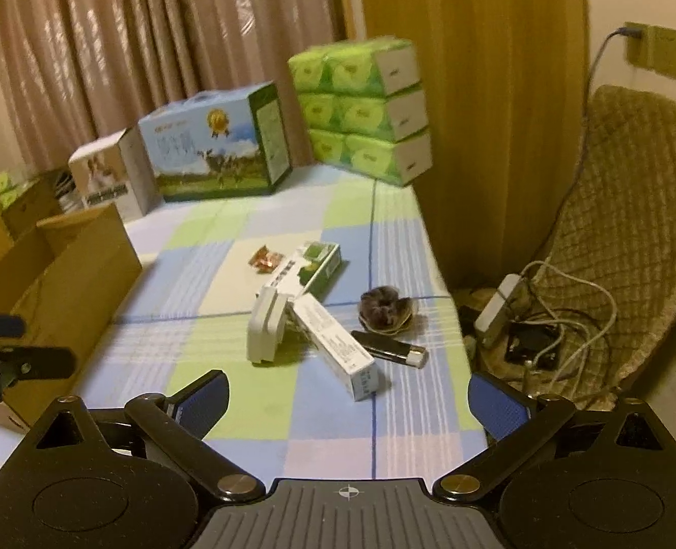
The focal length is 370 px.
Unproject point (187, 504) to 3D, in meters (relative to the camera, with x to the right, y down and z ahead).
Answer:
(-0.024, 0.036, 0.049)

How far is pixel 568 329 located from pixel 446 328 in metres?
0.52

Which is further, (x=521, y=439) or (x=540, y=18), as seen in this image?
(x=540, y=18)

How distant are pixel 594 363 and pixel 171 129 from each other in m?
0.98

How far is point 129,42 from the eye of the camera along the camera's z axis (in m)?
1.25

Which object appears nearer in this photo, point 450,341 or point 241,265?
point 450,341

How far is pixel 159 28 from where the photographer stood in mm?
1220

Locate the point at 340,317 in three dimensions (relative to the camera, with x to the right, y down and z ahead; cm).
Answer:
(0.3, 4.9, 42.8)

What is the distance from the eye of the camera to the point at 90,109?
4.671 ft

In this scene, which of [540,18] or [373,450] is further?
[540,18]

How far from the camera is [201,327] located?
45.1cm

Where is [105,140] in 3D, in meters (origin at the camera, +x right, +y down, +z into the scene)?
(-0.505, -0.293, 0.680)

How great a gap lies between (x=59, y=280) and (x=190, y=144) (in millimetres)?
400

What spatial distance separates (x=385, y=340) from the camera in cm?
37.8

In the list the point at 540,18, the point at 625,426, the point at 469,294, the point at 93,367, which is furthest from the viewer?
the point at 469,294

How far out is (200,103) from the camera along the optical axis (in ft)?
2.14

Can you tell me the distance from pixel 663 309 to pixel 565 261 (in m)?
0.35

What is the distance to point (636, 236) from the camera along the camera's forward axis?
1.712 feet

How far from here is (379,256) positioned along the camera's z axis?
50.9 cm

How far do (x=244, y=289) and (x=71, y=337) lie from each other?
24.8 centimetres

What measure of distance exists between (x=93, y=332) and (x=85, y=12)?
1.67 m

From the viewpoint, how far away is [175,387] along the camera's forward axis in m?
0.38

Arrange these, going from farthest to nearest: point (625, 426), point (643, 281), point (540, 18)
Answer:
1. point (540, 18)
2. point (643, 281)
3. point (625, 426)
